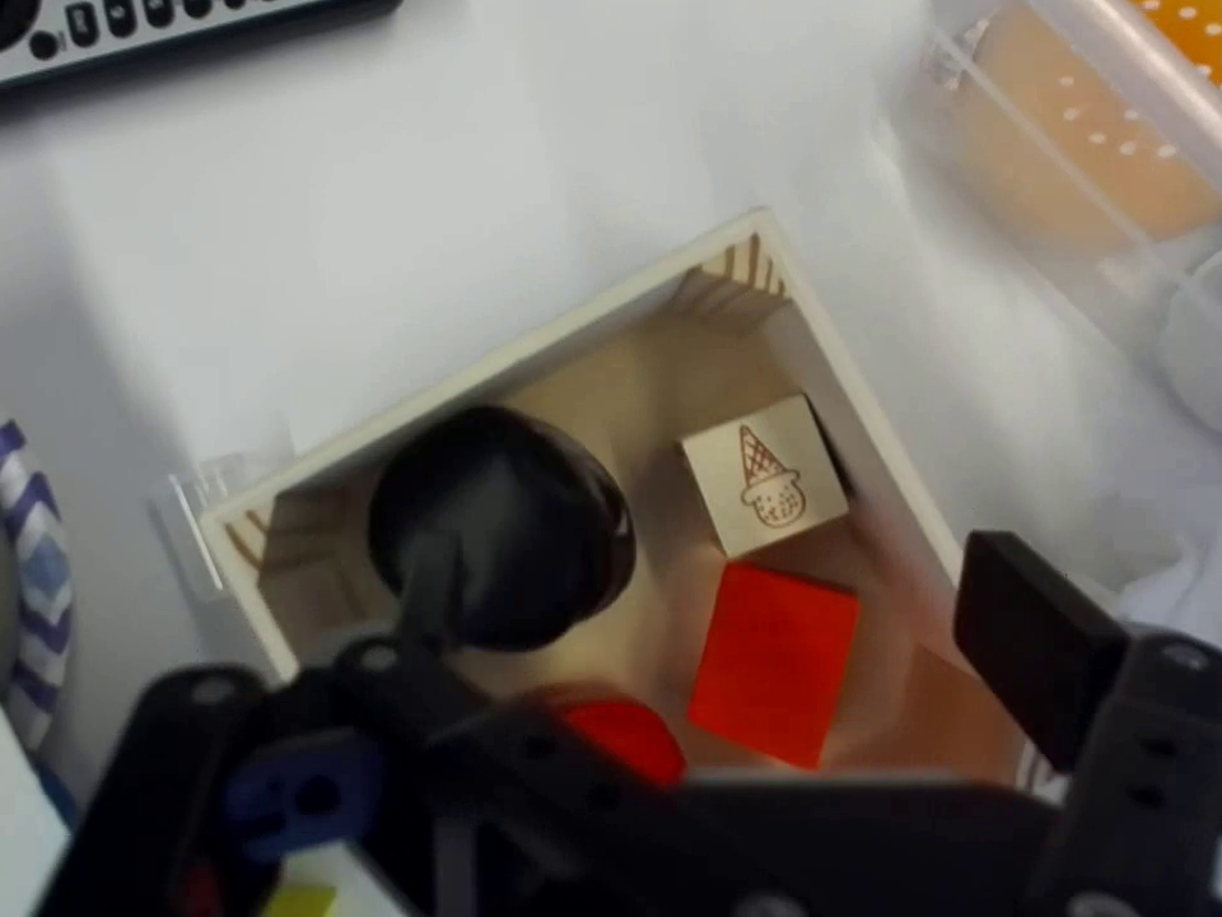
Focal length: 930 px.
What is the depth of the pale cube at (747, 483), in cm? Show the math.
Physical size: about 3.1 cm
Opposite edges: (701, 502), (830, 450)
Apparent size = sqrt((830 - 701)^2 + (502 - 450)^2) = 139 px
Distance from the camera = focal length * physical size / apparent size = 930 * 3.1 / 139 = 20.7 cm
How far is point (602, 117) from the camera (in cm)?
23.8
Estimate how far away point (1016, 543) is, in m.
0.15
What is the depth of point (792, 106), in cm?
23.7
